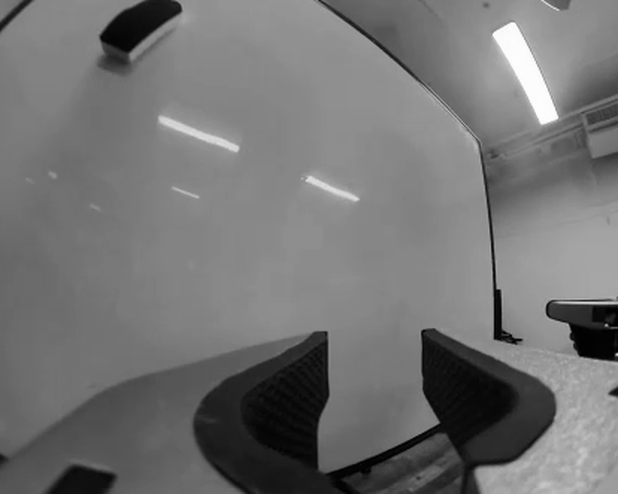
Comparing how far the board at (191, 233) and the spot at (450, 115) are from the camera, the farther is the spot at (450, 115).
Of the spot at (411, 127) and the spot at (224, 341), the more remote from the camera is the spot at (411, 127).
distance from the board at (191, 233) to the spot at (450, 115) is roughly 0.81m
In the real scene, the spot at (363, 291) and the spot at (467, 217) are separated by 0.44m, point to point.
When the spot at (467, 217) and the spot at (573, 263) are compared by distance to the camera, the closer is the spot at (467, 217).
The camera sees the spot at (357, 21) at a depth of 1.50m.
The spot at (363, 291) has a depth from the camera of 0.37m.
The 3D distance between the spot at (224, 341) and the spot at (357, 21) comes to 2.57m.
